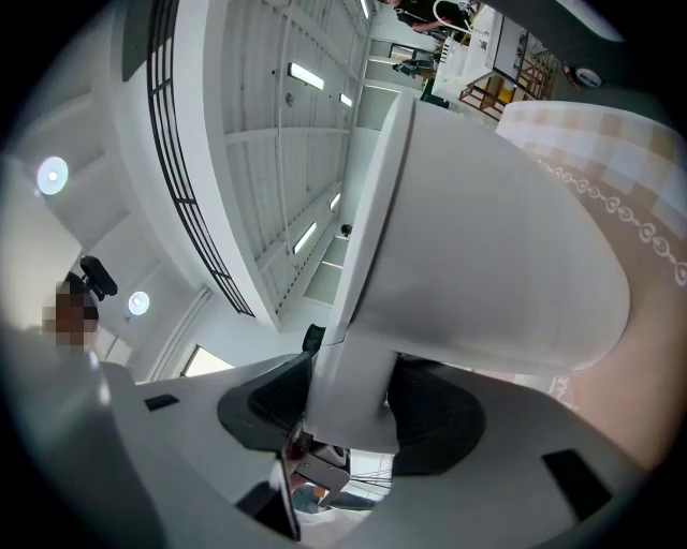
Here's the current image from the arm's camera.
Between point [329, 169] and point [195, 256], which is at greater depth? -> point [329, 169]
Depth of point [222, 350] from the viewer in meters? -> approx. 3.10 metres
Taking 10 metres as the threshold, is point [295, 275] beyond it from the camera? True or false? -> false
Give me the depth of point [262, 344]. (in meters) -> approx. 3.41 metres
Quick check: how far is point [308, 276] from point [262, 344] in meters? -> approx. 2.24 metres
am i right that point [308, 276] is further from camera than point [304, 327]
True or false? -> true
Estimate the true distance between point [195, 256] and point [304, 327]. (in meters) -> approx. 2.87 metres
